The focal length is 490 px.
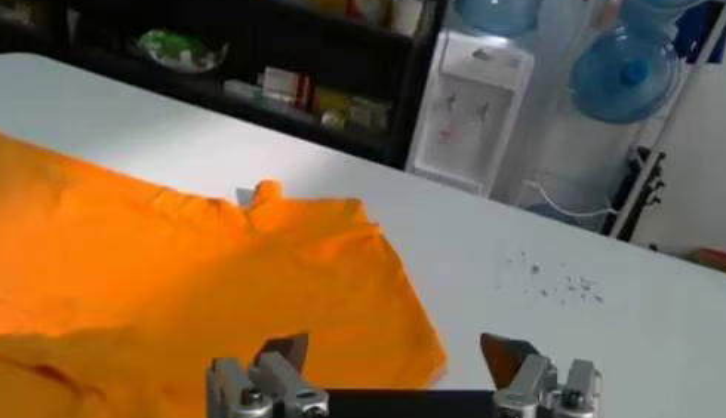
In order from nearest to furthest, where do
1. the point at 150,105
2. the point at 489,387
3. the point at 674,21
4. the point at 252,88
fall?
the point at 489,387, the point at 150,105, the point at 674,21, the point at 252,88

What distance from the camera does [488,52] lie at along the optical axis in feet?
4.736

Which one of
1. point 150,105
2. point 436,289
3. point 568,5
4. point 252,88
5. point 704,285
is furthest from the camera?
point 252,88

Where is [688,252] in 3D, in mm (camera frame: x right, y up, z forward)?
(1282, -172, 1866)

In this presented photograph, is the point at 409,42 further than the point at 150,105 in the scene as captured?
Yes

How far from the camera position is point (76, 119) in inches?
25.24

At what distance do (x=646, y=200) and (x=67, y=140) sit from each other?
5.757 ft

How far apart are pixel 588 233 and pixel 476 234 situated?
7.13 inches

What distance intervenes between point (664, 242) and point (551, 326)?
176.1 cm

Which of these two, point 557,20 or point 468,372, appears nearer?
point 468,372

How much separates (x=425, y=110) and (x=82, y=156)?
46.14 inches

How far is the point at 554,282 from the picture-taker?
514 millimetres

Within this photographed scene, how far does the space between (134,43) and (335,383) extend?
206.1 centimetres

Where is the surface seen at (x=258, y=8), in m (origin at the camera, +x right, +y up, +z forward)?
(-0.416, 0.798, 1.973)

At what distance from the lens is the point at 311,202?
542mm

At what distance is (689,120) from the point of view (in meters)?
1.686

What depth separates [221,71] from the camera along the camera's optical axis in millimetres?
2095

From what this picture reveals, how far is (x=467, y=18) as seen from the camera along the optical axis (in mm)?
1539

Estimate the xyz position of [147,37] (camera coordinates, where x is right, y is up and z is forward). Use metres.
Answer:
(-0.840, 0.665, 1.928)

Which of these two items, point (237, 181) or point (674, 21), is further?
point (674, 21)

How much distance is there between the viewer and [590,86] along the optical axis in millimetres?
1405

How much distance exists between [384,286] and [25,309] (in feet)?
0.913

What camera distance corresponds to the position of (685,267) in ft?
1.991
